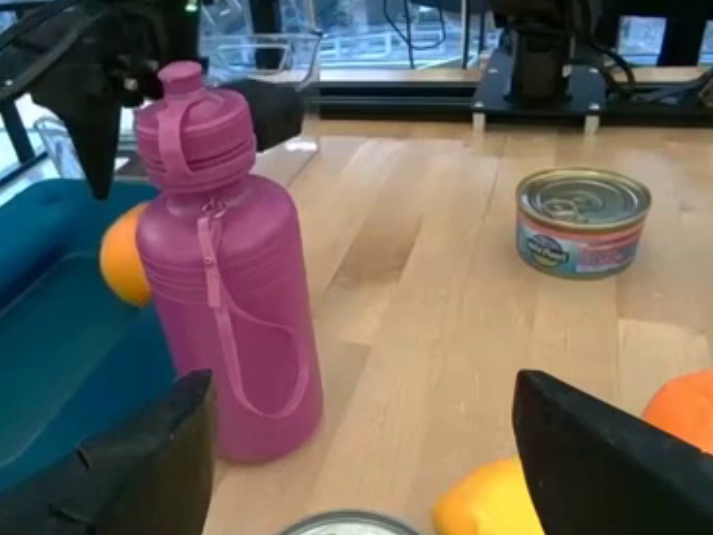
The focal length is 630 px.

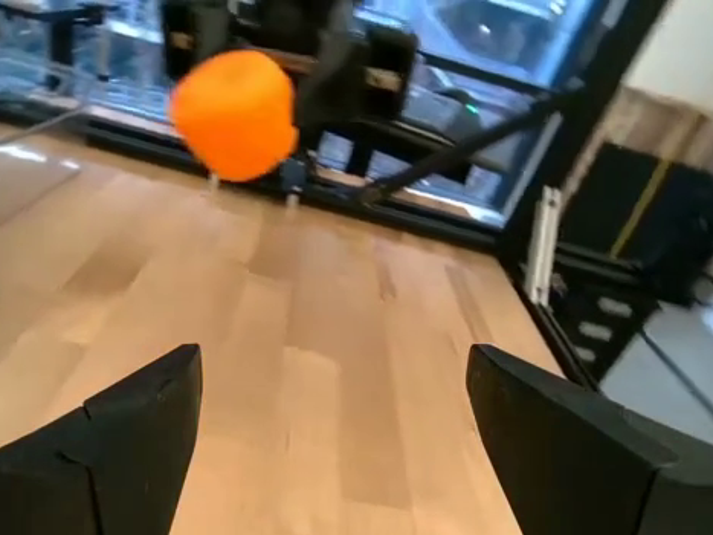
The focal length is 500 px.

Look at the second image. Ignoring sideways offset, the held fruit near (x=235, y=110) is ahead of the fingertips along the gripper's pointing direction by 7.3in.
